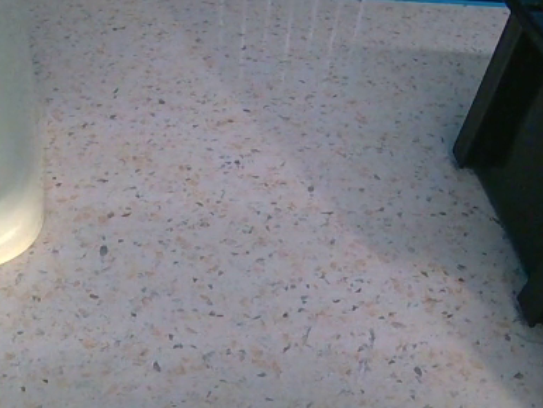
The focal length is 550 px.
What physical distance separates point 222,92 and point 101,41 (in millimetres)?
88

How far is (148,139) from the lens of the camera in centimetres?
26.7

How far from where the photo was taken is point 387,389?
0.596ft

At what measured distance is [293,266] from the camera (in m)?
0.218

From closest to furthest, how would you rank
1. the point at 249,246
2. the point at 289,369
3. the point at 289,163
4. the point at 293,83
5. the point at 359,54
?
1. the point at 289,369
2. the point at 249,246
3. the point at 289,163
4. the point at 293,83
5. the point at 359,54

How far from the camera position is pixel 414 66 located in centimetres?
34.2

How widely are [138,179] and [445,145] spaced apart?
0.154 metres

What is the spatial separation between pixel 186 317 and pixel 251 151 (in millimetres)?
101

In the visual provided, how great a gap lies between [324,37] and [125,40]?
123 millimetres

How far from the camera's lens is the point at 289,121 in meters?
0.289

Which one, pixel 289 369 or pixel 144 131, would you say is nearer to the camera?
pixel 289 369

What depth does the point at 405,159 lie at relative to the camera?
10.79 inches

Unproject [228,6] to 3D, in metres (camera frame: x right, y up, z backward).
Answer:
(-0.029, 0.132, -0.379)

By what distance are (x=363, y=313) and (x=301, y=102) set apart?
5.48 inches

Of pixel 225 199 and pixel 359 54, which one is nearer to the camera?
pixel 225 199

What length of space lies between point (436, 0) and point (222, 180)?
25.9 cm

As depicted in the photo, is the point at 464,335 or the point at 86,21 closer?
the point at 464,335

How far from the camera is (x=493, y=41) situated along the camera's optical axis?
37.5 cm

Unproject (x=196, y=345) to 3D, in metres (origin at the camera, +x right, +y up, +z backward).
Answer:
(-0.026, -0.049, -0.187)

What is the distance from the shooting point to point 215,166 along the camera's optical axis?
0.258 metres

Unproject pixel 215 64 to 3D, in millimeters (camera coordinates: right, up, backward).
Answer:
(-32, 80, -324)

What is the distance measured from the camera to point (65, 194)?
23.6 centimetres

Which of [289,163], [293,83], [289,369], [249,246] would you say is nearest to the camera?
[289,369]
